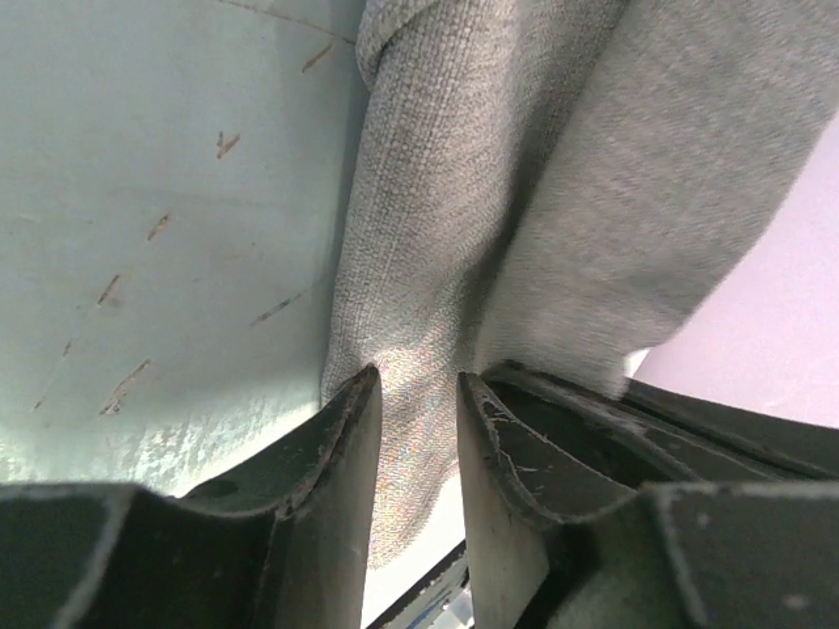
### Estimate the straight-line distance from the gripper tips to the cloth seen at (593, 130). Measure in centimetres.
7.6 centimetres

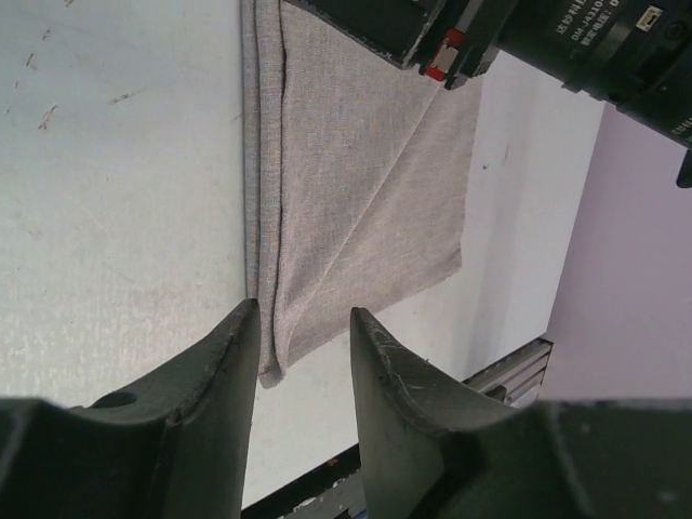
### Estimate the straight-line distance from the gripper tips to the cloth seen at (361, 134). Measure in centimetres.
18.7 centimetres

